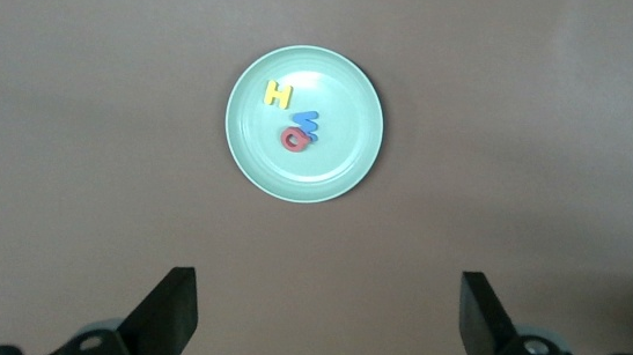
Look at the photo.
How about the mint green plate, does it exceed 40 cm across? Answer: no
